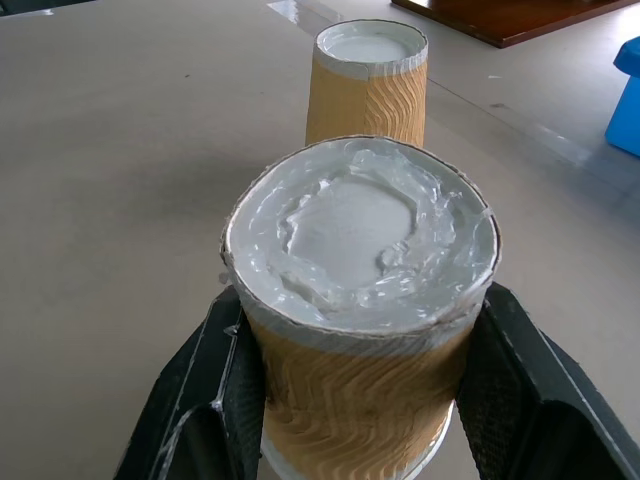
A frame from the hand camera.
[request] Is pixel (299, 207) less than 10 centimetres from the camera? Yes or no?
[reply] yes
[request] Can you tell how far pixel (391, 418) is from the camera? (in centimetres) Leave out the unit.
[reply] 7.4
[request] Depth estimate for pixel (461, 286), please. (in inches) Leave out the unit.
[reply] 2.6
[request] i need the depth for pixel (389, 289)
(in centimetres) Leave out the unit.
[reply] 6.7
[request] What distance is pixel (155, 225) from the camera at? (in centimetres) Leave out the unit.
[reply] 22.1
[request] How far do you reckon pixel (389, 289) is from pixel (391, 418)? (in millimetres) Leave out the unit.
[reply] 26
